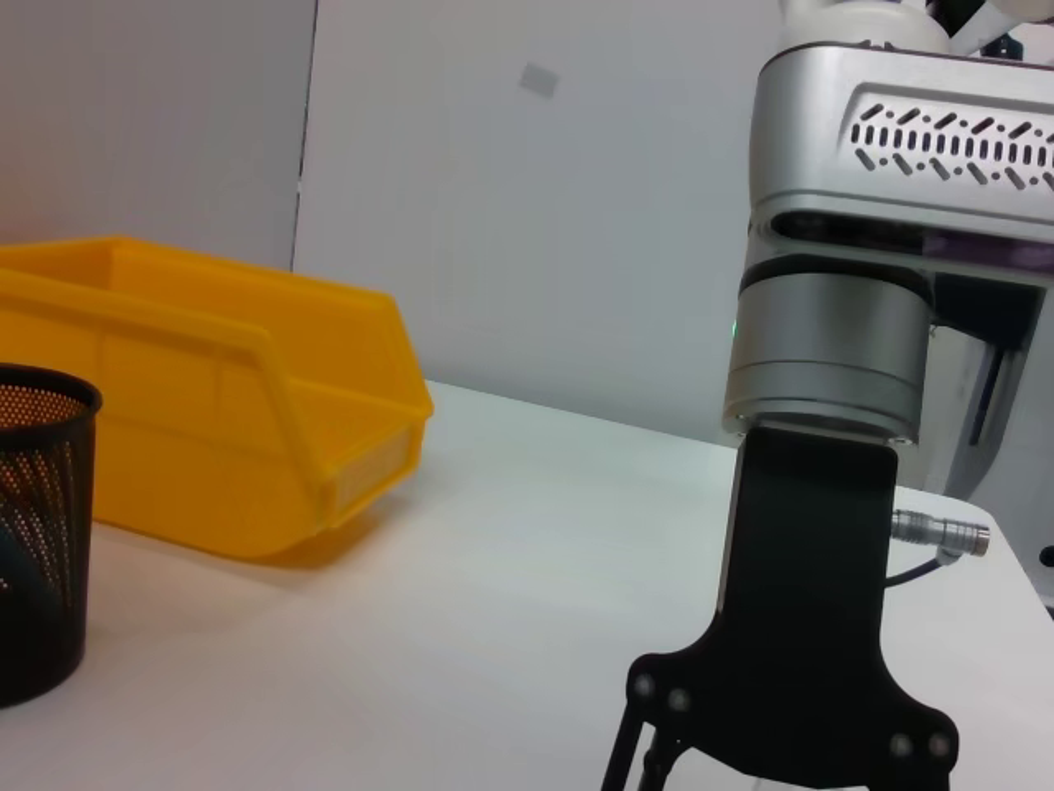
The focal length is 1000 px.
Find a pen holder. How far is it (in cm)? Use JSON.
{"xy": [50, 407], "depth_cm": 39.4}
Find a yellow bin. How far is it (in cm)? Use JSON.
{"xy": [269, 407], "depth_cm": 45.2}
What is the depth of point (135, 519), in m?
0.50
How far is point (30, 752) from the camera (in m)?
0.34
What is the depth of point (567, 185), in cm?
84.6
